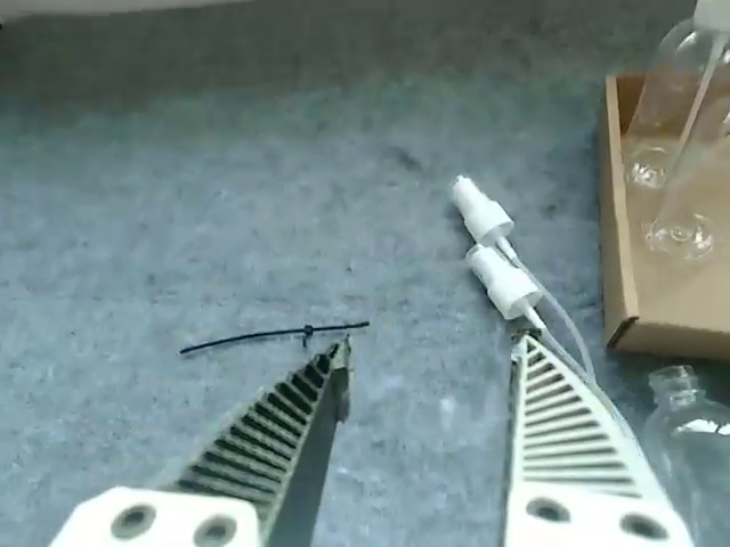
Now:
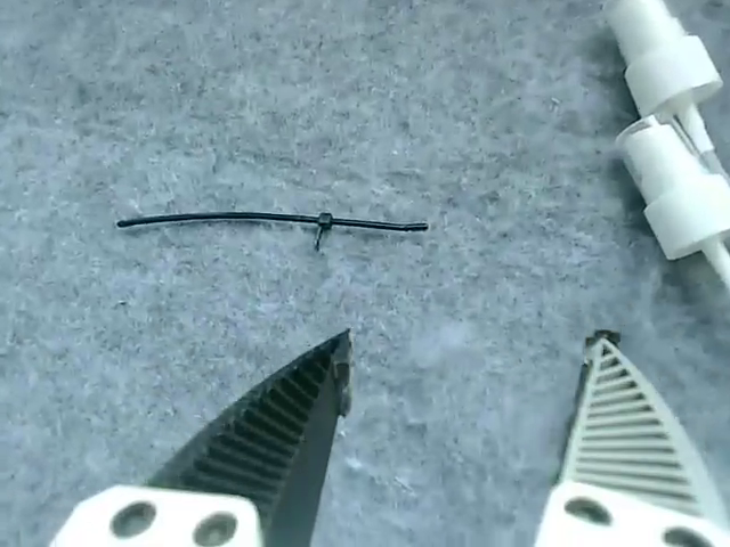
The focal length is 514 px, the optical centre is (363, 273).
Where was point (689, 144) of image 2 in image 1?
[502, 255]
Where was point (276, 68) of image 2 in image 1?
[269, 248]
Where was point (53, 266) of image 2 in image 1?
[138, 387]
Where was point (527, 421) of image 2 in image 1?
[444, 427]
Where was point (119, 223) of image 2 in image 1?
[180, 351]
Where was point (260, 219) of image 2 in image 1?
[268, 335]
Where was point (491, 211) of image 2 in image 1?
[405, 309]
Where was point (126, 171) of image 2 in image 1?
[181, 321]
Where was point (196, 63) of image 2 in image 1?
[220, 252]
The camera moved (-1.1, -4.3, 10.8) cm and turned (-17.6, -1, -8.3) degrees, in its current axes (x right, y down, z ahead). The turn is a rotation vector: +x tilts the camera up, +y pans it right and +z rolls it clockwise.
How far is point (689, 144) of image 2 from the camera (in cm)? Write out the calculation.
In image 1: (502, 255)
Lens distortion: small
Corrected for the turn = (502, 255) rotated by (17.6, 1, 8.3) degrees = (533, 113)
Parallax in x = 533 − 689 = -156 px
Pixels from centre = 533 − 363 = 170 px
Depth = (focal length × move right − pixels from centre × move ahead) / parallax = (514 × (-1.1) − 170 × 10.8) / (-156) = (-565.4 − 1836) / (-156) = -2401.4 / (-156) = 15.4 cm
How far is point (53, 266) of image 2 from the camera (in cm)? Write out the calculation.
In image 1: (138, 387)
Lens distortion: small
Corrected for the turn = (138, 387) rotated by (17.6, 1, 8.3) degrees = (148, 195)
Parallax in x = 148 − 53 = 95 px
Pixels from centre = 148 − 363 = -215 px
Depth = (focal length × move right − pixels from centre × move ahead) / parallax = (514 × (-1.1) − (-215) × 10.8) / 95 = (-565.4 − (-2322)) / 95 = 1756.6 / 95 = 18.5 cm
